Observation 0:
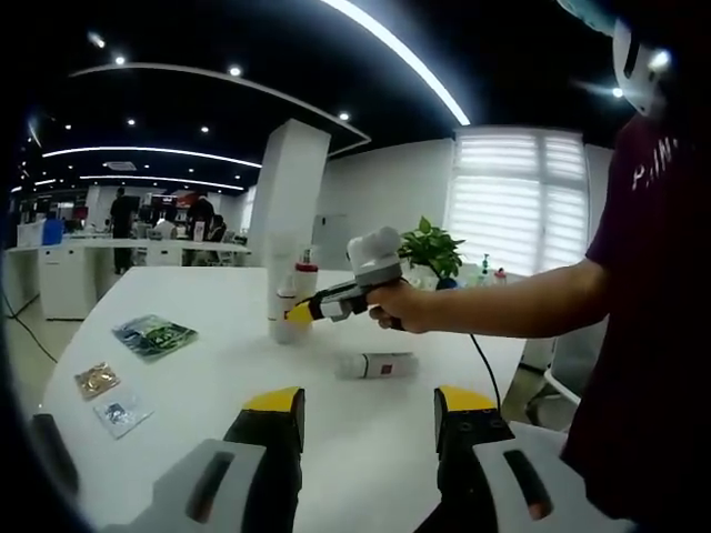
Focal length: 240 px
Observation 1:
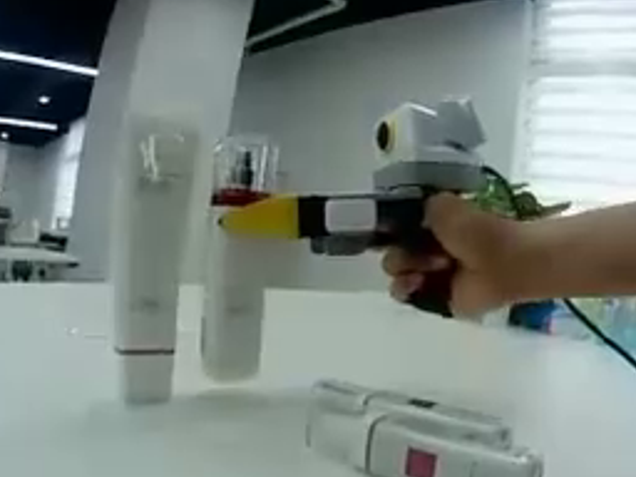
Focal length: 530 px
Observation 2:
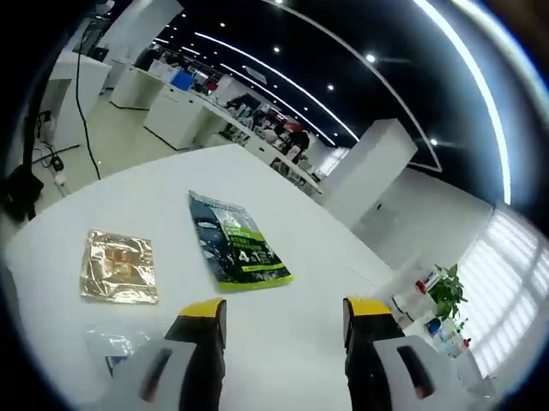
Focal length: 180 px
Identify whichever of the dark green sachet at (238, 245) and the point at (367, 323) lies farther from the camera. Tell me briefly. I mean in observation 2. I think the dark green sachet at (238, 245).
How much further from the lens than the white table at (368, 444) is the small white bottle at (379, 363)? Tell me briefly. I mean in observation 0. Estimated 126 mm.
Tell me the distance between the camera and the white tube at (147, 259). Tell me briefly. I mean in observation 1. The white tube at (147, 259) sits about 323 mm away.
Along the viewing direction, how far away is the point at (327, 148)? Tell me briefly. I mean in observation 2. Its depth is about 4817 mm.
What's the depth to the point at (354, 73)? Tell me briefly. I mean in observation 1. That's 3483 mm.
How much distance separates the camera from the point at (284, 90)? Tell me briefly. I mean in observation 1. 3935 mm from the camera.
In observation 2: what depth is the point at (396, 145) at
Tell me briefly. Its depth is about 2280 mm.
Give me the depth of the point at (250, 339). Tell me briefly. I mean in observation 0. Looks like 335 mm.
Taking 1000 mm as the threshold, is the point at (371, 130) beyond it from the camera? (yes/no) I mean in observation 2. yes
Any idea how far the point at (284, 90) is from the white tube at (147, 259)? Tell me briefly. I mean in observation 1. Around 3793 mm.
